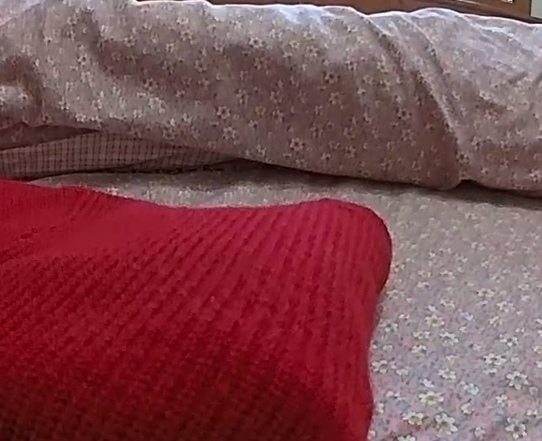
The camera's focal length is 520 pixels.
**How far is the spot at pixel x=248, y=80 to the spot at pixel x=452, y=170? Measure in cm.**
I'd say 20.0 cm.

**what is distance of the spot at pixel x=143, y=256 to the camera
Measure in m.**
Somewhere near 0.150 m.

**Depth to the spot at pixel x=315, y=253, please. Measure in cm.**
Looks like 18.3 cm.

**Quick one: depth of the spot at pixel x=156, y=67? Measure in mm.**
I'd estimate 436 mm.

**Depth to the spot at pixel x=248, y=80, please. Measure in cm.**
It's 43.9 cm away.

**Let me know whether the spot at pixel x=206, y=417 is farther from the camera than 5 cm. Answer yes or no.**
yes

